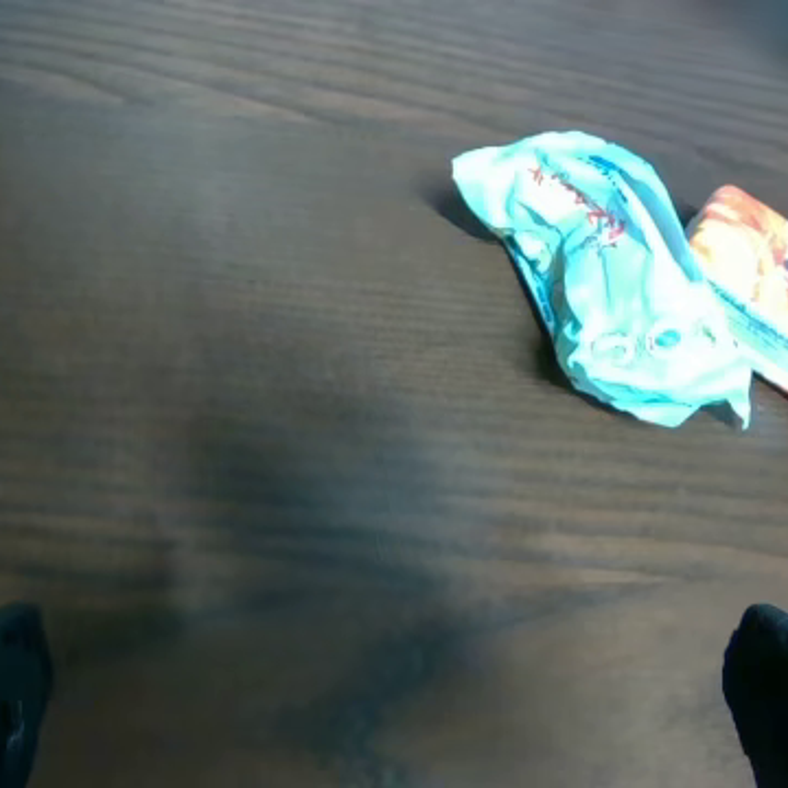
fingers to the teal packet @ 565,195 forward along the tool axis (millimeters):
159
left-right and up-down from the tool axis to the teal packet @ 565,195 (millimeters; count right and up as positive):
[60, 30]
